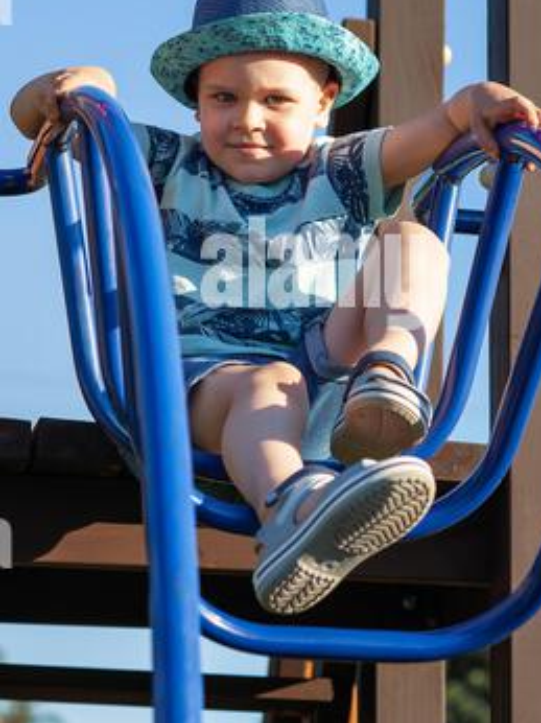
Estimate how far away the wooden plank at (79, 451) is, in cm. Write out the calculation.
Edges: (32, 458), (126, 465)
Actual span ~ 11.2 cm
Span in pixels = sqrt((126 - 32)**2 + (465 - 458)**2) = 94 px
Focal length ~ 2200 px
Depth = focal length * actual span / span in pixels = 2200 * 11.2 / 94 = 262.1 cm
